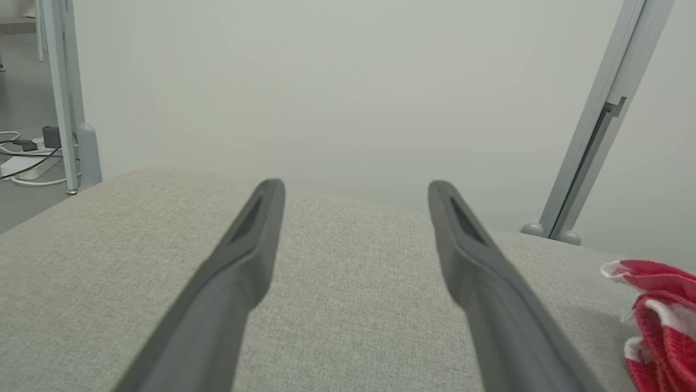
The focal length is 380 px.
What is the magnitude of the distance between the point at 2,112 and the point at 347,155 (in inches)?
65.77

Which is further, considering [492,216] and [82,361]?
[492,216]

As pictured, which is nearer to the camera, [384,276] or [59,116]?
[384,276]

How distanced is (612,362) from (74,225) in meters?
0.47

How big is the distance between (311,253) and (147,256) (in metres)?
0.14

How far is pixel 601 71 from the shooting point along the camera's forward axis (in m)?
0.59

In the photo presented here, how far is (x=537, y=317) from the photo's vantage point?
0.07 m

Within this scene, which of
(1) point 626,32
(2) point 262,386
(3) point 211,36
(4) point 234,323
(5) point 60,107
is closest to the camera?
(4) point 234,323

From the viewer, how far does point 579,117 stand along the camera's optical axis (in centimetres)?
63.1

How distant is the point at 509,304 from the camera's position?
0.07 m

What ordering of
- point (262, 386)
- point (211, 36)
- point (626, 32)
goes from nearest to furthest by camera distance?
point (262, 386) → point (626, 32) → point (211, 36)

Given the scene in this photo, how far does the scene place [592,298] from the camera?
1.110 feet

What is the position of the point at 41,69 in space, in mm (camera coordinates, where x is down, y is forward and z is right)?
(-708, 2121, -1718)

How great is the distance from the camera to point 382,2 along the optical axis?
622 millimetres

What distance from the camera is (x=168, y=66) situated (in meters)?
0.77

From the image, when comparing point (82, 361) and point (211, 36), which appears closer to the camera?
point (82, 361)

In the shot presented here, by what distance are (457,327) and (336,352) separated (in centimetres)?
9.4

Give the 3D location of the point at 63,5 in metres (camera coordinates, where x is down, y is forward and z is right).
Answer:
(-0.403, 0.790, -0.605)

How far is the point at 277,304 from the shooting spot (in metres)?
0.29

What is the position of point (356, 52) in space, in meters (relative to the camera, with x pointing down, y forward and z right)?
(-0.260, 0.670, 0.015)

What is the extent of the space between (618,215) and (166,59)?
3.066ft

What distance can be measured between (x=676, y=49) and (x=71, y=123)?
4.131ft

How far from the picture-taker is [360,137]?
741 mm
